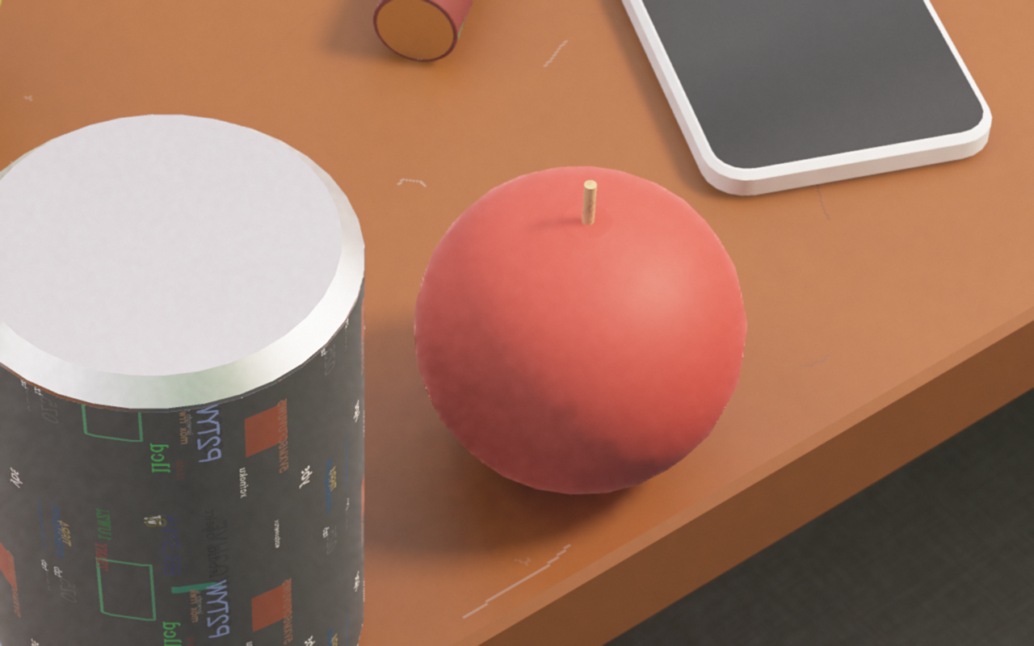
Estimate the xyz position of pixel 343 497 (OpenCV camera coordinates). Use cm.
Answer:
(-3.3, 3.3, 60.4)

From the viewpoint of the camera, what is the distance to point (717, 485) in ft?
2.251

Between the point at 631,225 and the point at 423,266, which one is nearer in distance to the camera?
the point at 631,225

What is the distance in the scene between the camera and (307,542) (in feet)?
1.962

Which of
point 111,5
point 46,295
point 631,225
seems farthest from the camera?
point 111,5

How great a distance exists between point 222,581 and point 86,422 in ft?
0.161

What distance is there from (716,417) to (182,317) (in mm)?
142

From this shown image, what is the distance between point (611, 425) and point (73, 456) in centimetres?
12.4

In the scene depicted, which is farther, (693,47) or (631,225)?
(693,47)

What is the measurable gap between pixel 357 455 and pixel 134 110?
0.599 ft

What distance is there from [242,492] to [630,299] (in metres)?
0.103

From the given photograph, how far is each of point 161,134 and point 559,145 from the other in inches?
7.04

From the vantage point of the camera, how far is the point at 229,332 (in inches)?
22.09

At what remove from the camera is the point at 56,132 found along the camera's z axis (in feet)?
2.473

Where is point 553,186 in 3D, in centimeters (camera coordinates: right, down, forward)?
(0.8, -2.8, 65.8)

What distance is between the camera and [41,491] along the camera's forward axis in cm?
57.8

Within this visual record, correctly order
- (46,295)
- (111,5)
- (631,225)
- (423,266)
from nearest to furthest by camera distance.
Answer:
(46,295) < (631,225) < (423,266) < (111,5)

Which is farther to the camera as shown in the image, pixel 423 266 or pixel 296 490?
pixel 423 266

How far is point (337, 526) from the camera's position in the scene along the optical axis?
60.7 cm

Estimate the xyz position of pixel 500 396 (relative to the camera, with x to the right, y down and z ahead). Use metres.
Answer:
(-0.003, 0.015, 0.645)

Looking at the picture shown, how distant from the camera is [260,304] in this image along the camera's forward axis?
56.6cm

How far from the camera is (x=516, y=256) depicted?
25.41 inches

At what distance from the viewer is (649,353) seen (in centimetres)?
64.1
